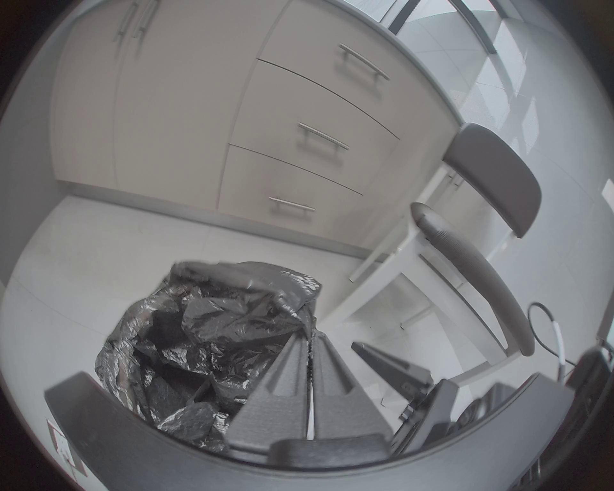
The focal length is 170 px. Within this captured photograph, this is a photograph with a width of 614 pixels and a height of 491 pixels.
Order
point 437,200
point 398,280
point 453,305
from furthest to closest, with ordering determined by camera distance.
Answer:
point 398,280, point 437,200, point 453,305

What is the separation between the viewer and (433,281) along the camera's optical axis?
0.213 m

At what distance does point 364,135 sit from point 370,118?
0.176ft

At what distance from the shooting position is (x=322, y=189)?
0.515 meters

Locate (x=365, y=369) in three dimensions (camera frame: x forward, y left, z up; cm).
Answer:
(44.2, -19.3, -40.1)

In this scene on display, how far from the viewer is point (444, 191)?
586 millimetres

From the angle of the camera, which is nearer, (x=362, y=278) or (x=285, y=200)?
(x=285, y=200)

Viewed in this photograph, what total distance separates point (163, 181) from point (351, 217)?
65.7cm

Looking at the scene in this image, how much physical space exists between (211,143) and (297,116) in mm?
234

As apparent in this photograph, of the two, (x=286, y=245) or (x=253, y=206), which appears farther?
(x=286, y=245)

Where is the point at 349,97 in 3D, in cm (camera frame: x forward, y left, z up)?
(32.4, -11.0, 38.1)

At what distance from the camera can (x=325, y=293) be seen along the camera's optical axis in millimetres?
617

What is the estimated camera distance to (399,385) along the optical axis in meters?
0.093

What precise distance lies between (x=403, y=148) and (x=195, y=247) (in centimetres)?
76.6

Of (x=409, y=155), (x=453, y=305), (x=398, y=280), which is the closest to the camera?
(x=453, y=305)

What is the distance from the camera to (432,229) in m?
0.181

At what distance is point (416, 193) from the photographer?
0.585 metres

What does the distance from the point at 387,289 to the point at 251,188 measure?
31.56 inches

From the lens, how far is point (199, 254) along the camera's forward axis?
0.485m

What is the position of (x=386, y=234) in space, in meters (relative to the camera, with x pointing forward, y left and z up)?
(0.731, -0.379, 0.055)

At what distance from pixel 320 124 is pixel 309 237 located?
462 mm

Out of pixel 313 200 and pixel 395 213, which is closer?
pixel 313 200

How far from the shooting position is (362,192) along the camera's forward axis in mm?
546
